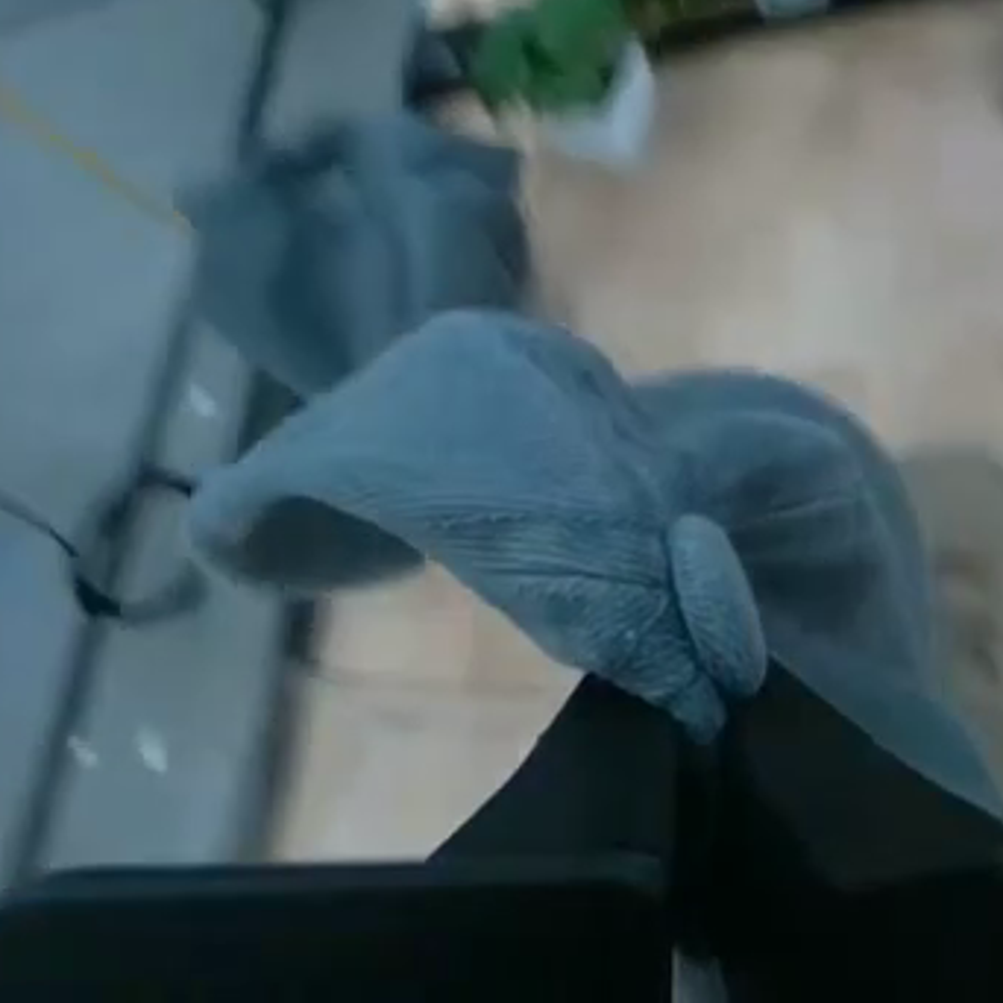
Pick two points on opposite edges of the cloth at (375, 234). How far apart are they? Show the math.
Actual span ≈ 19.4 cm
Opposite edges: (197, 311), (518, 173)
Span in the image = √((518 − 197)² + (311 − 173)²) = 349 px
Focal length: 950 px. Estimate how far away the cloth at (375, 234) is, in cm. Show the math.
Depth = focal length × actual span ÷ span in the image = 950 × 19.4 ÷ 349 = 52.8 cm
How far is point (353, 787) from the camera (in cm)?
57.2
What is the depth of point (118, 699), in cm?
173.3
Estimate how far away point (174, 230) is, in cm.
225.5
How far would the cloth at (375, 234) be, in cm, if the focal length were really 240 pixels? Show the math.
Depth = focal length × actual span ÷ span in the image = 240 × 19.4 ÷ 349 = 13.3 cm
